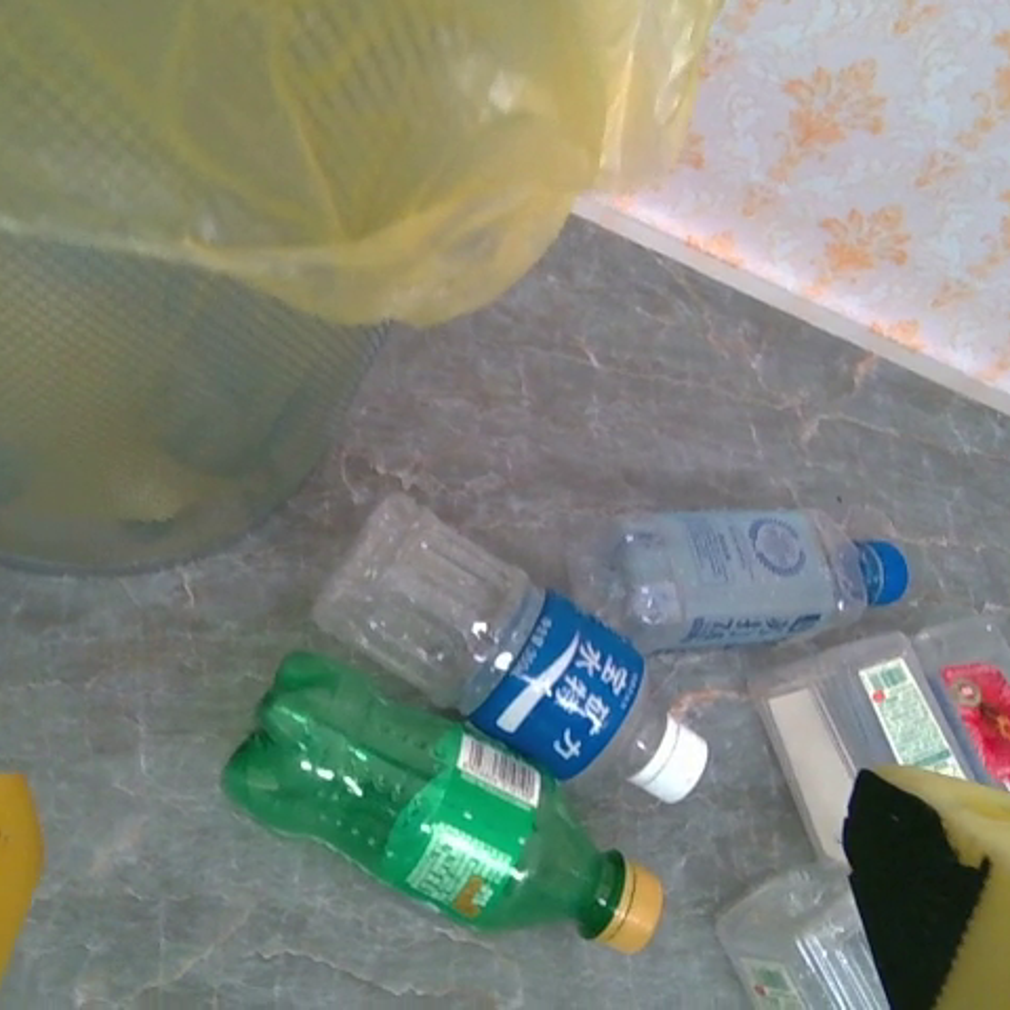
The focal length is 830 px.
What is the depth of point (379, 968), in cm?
29.7
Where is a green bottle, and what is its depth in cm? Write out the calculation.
Location: (442, 815)
Opposite edges: (258, 721), (657, 920)
Apparent size = sqrt((657 - 258)^2 + (920 - 721)^2) = 446 px
Real size: about 15.6 cm
Distance = focal length * real size / apparent size = 830 * 15.6 / 446 = 29.0 cm
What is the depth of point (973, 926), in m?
0.072
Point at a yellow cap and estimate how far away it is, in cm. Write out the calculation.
Location: (638, 910)
Opposite edges: (619, 951), (649, 873)
Apparent size = sqrt((649 - 619)^2 + (951 - 873)^2) = 84 px
Real size: about 2.8 cm
Distance = focal length * real size / apparent size = 830 * 2.8 / 84 = 27.7 cm
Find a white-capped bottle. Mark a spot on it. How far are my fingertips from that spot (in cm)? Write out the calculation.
Where the fingertips would meet: at (435, 813), depth: about 9.4 cm
White-capped bottle: at (550, 682), depth: about 29.6 cm
Ahead = object depth - fingertip depth = 29.6 - 9.4 = 20.2 cm
Right of the fingertips: about 4.3 cm
Down from the fingertips: about 2.8 cm
Total distance = sqrt(ahead^2 + right^2 + down^2) = sqrt(20.2^2 + 4.3^2 + 2.8^2) = 20.8 cm
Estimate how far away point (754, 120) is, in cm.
46.5
